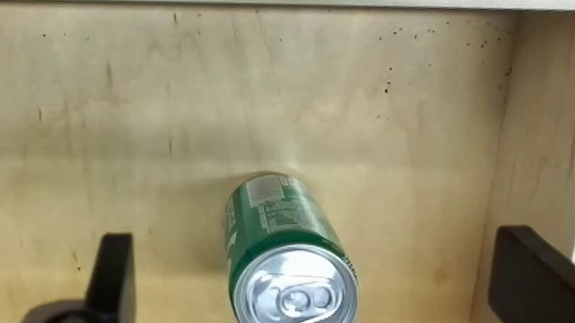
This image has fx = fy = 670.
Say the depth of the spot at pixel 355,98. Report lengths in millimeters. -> 372
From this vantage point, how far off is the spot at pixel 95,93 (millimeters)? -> 355
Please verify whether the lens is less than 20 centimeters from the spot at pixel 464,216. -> No
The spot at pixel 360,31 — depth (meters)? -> 0.362
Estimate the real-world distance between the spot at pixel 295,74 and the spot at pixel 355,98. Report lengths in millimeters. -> 36
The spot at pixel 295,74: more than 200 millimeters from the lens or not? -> Yes
